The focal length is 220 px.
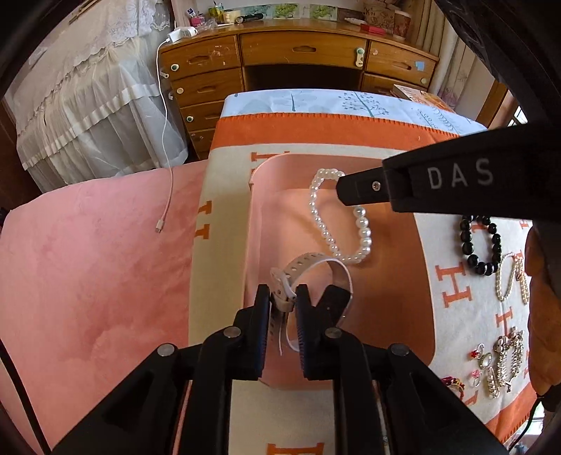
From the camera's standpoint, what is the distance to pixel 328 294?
5.67 inches

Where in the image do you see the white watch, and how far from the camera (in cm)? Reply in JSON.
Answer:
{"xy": [296, 274], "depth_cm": 11.9}

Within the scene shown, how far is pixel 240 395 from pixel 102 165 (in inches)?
54.34

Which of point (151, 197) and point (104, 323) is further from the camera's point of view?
point (151, 197)

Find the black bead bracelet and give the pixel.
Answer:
[480,245]

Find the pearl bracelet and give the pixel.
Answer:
(337, 224)

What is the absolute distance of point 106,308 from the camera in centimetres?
28.9

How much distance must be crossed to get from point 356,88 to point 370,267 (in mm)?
947

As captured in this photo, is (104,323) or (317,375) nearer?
(317,375)

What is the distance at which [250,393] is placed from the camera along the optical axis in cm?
13.5

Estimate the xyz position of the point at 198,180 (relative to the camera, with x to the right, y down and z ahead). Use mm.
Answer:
(-160, -114, 398)

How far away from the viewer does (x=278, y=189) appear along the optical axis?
201 millimetres

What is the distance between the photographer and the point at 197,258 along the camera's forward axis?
0.187 meters

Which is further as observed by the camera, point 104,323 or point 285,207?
point 104,323

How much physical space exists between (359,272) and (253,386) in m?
0.129

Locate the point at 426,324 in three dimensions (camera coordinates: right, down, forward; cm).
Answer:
(10.3, 6.1, 11.7)

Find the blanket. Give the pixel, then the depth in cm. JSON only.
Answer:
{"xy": [224, 224], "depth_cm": 20.1}

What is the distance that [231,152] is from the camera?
0.247m

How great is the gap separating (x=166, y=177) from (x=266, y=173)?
0.339 meters

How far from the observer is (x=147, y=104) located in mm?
695

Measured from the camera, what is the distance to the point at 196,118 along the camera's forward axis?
88.8cm
